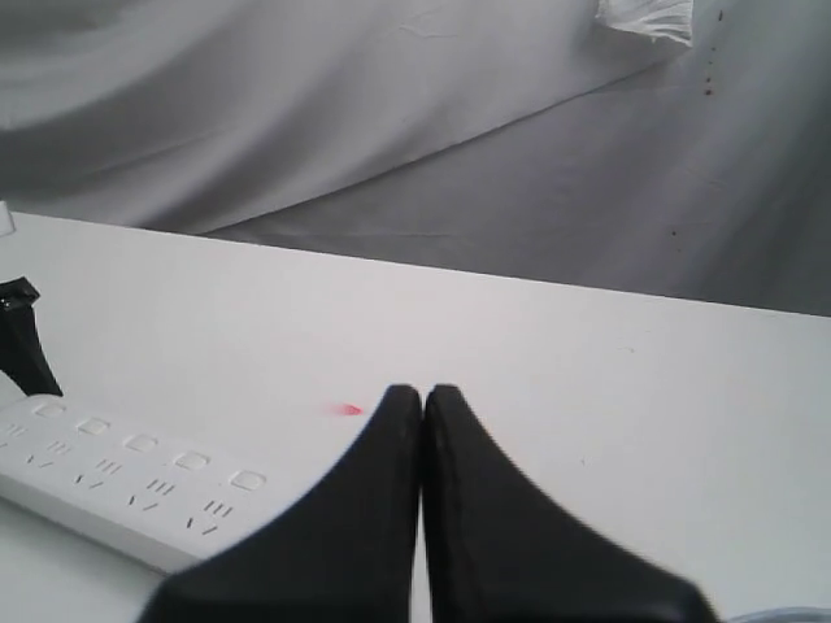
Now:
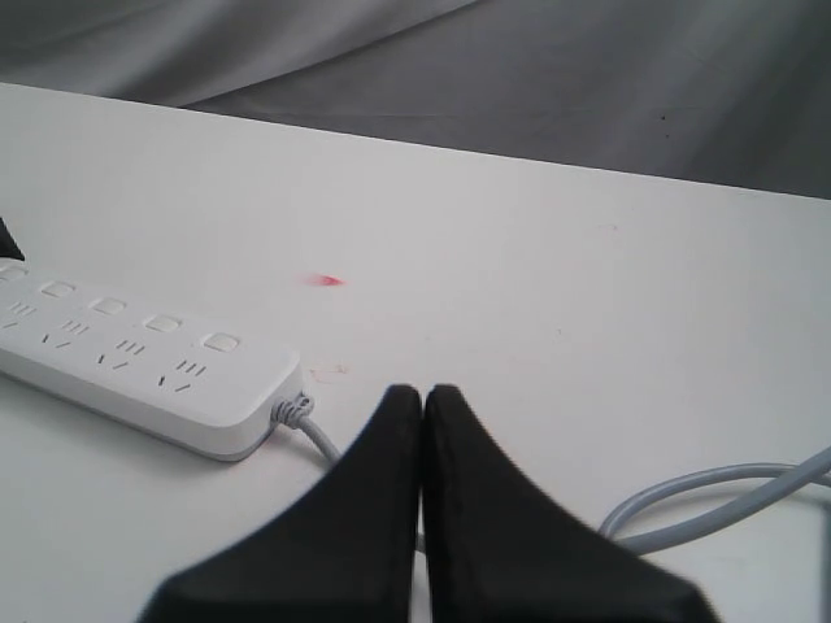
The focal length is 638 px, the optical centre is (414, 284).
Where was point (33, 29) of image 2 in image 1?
[77, 163]
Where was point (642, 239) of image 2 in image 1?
[658, 362]
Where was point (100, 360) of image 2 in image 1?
[131, 501]
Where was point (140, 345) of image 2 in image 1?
[170, 485]
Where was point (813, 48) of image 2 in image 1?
[814, 167]
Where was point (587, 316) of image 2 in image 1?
[608, 444]
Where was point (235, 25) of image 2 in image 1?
[265, 157]
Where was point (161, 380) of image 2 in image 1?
[189, 522]
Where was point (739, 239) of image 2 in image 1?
[756, 361]
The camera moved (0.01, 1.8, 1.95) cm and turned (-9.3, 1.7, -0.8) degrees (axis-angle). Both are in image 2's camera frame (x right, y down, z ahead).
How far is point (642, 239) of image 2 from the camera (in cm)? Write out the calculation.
Same point in image 1: (658, 362)
Lens distortion: small
Corrected for the turn = (658, 362) rotated by (9.3, -1.7, 0.8) degrees = (635, 261)
Disparity in y = 261 - 239 = 22 px
Pixels from centre = 261 - 284 = -23 px
Depth = (focal length · move down - pixels from centre · move ahead) / disparity = (638 · 1.8 - (-23) · 1.95) / 22 = (1148.4 - (-44.85)) / 22 = 1193.25 / 22 = 54.2 cm
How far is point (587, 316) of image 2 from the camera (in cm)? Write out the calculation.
Same point in image 1: (608, 444)
Lens distortion: small
Corrected for the turn = (608, 444) rotated by (9.3, -1.7, 0.8) degrees = (581, 339)
Disparity in y = 339 - 316 = 23 px
Pixels from centre = 339 - 284 = 55 px
Depth = (focal length · move down - pixels from centre · move ahead) / disparity = (638 · 1.8 - 55 · 1.95) / 23 = (1148.4 - 107.25) / 23 = 1041.15 / 23 = 45.3 cm
